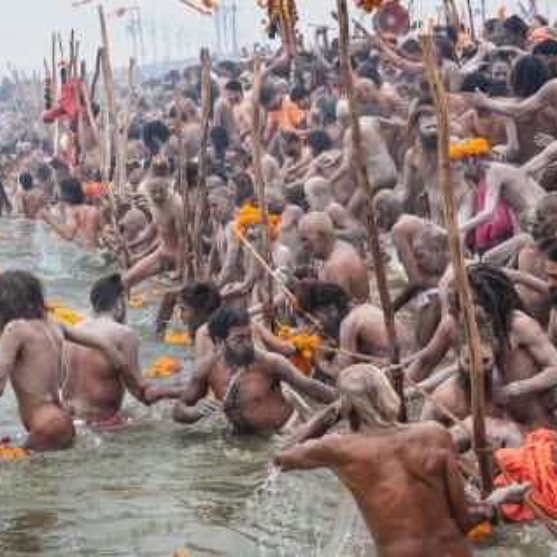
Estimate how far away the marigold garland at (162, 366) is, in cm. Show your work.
Opposite edges: (142, 370), (181, 367)
True size ≈ 32.8 cm
Size in the image = √((181 - 142)² + (370 - 367)²) = 39 px
Focal length ≈ 1290 px
Distance from the camera = focal length · true size / size in the image = 1290 · 32.8 / 39 = 1084.9 cm
